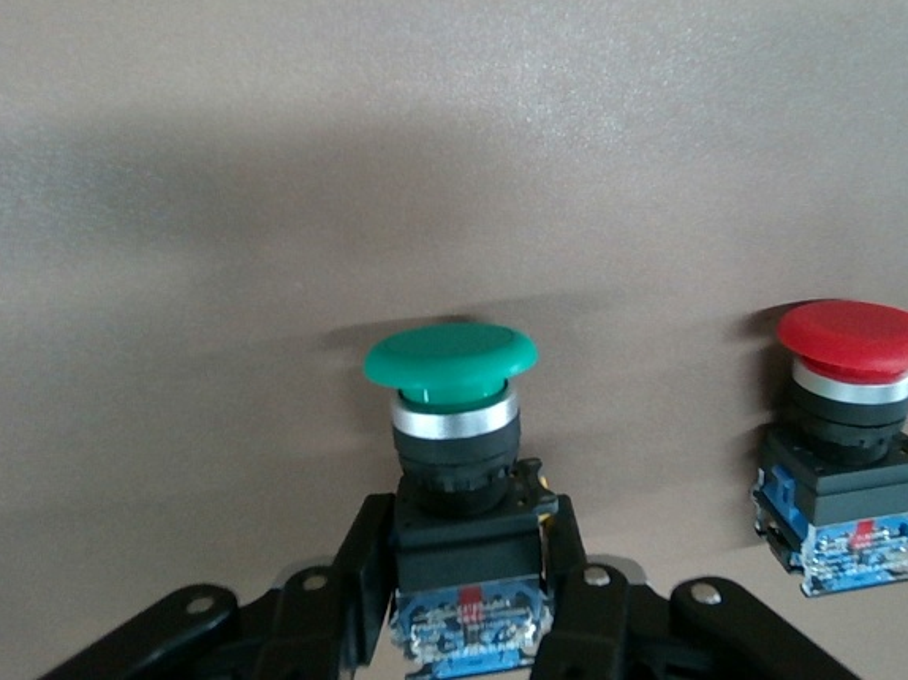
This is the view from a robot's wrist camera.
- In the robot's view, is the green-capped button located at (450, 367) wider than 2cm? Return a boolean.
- True
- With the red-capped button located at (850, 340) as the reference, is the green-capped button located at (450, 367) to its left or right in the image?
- Left
